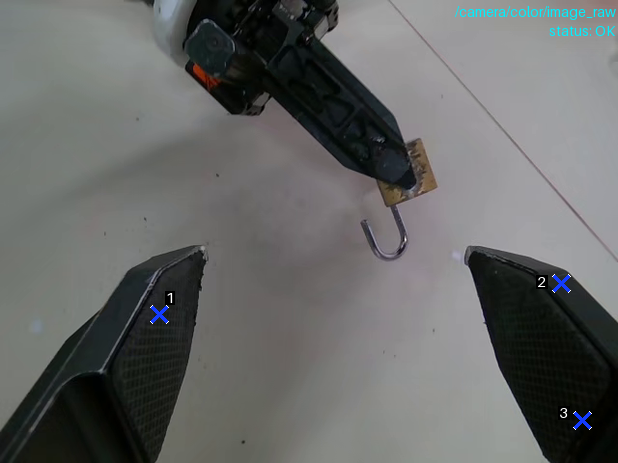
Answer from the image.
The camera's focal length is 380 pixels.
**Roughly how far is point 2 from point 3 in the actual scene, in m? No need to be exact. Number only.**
0.02

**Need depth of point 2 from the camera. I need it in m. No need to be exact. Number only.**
0.07

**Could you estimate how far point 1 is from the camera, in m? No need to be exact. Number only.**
0.07

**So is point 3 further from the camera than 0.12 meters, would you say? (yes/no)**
no

